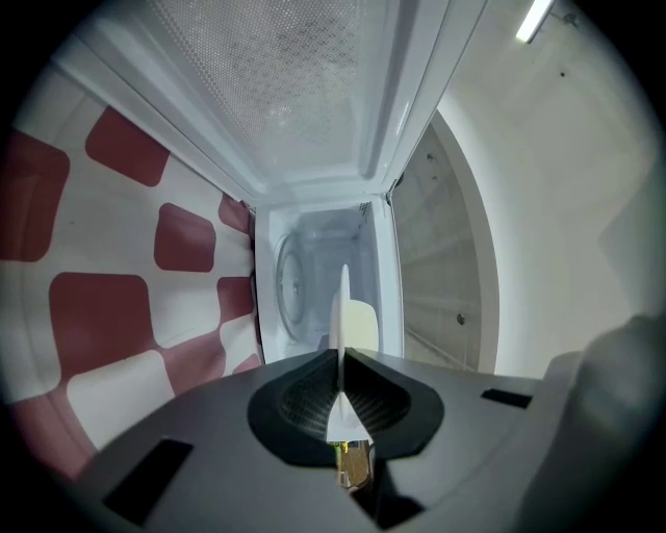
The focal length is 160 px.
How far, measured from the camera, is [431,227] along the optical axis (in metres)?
3.23

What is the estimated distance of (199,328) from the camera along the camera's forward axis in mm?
141

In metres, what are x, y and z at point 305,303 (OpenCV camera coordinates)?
(-0.084, 0.097, 0.444)

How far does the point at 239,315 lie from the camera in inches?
8.68

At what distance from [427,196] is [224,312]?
13.607 ft

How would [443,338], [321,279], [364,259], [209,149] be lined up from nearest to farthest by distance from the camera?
1. [209,149]
2. [364,259]
3. [321,279]
4. [443,338]

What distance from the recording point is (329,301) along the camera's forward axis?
0.49 metres

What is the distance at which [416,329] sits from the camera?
414.3cm

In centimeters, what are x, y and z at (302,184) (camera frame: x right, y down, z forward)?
(-4.6, -12.3, 20.7)

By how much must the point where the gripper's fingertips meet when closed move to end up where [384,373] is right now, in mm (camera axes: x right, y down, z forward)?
(17, -1, -41)

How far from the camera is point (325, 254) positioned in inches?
20.05

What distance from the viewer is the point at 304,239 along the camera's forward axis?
0.47 meters

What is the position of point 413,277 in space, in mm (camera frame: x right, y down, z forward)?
(2280, 218, 4252)

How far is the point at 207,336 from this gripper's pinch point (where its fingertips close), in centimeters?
16.8

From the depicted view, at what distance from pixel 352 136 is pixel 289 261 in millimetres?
263

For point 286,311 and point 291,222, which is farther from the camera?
point 291,222

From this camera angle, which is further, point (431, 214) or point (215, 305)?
point (431, 214)

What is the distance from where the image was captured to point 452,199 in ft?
7.94

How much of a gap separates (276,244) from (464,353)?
3617 mm

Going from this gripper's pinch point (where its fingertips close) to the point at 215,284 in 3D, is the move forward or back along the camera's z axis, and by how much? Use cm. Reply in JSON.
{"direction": "forward", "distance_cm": 6.8}

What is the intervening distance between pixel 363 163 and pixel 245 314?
11.12 inches

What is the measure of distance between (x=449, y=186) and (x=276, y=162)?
3.51 meters

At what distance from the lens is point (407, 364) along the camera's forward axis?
0.07 meters

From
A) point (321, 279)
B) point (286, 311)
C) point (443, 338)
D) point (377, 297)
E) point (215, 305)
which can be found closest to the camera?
point (215, 305)

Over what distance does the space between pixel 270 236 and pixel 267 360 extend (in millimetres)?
215

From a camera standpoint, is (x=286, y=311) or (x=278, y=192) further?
(x=286, y=311)

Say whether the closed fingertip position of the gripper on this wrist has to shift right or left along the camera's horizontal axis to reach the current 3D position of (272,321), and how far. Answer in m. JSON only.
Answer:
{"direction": "left", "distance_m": 0.111}
